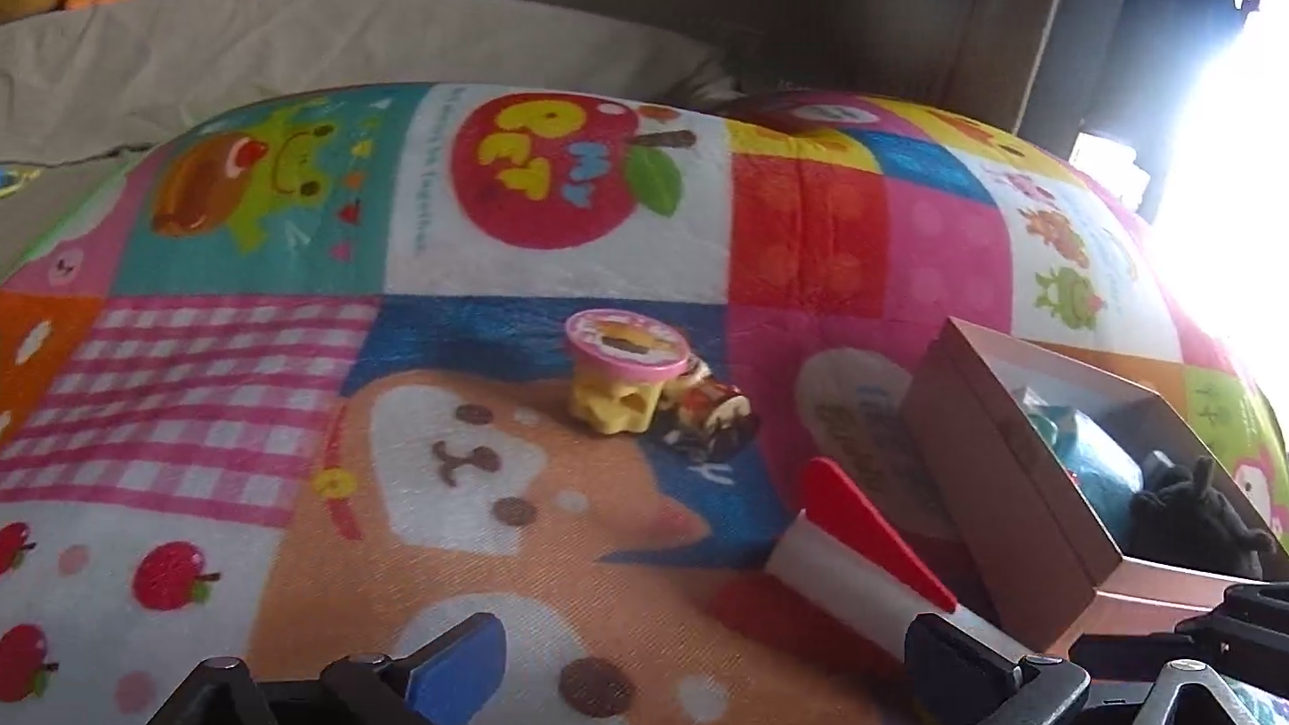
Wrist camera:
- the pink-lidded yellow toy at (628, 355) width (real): 5 centimetres
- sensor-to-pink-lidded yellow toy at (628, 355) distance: 27 centimetres
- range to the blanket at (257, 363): 27 centimetres
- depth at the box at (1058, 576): 24 centimetres
